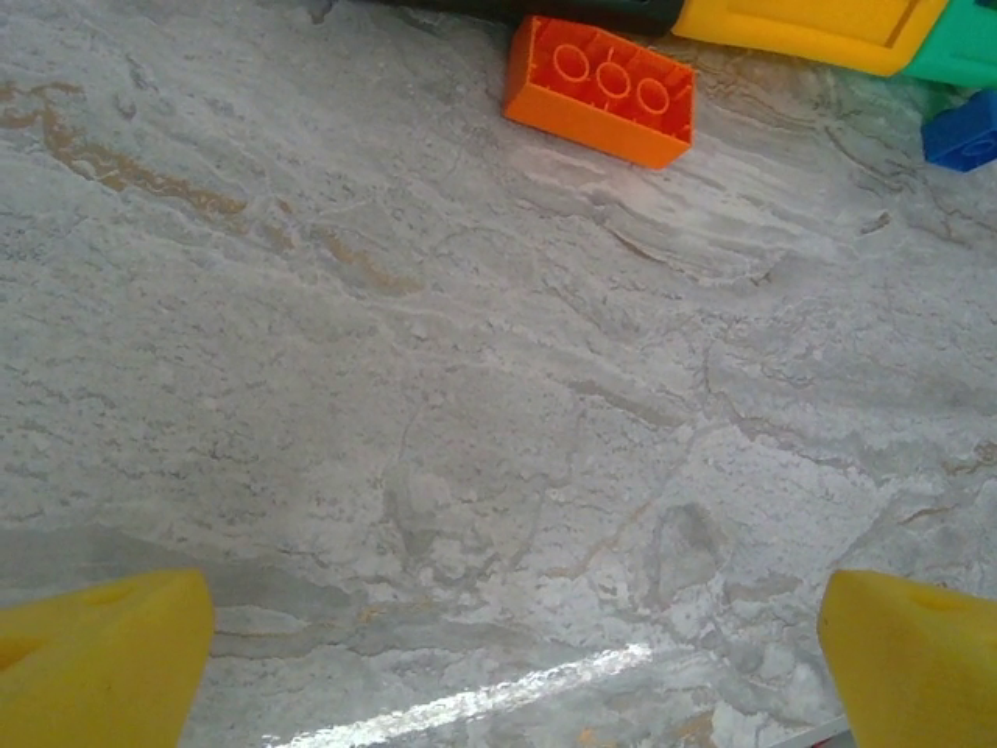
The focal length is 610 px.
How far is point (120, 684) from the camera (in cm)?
7.4
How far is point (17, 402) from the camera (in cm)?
14.4
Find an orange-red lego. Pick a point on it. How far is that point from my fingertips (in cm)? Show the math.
Where the fingertips would meet: pixel (514, 604), depth ≈ 9.3 cm
Orange-red lego: pixel (600, 111), depth ≈ 19.6 cm
Ahead = object depth - fingertip depth = 19.6 - 9.3 = 10.3 cm
Right of the fingertips ≈ 2.9 cm
Down from the fingertips ≈ -12.0 cm
Straight-line distance = √(ahead² + right² + down²) = √(10.3² + 2.9² + (-12.0)²) = 16.1 cm
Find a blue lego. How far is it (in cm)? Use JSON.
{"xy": [961, 131], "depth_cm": 28.5}
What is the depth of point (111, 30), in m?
0.165
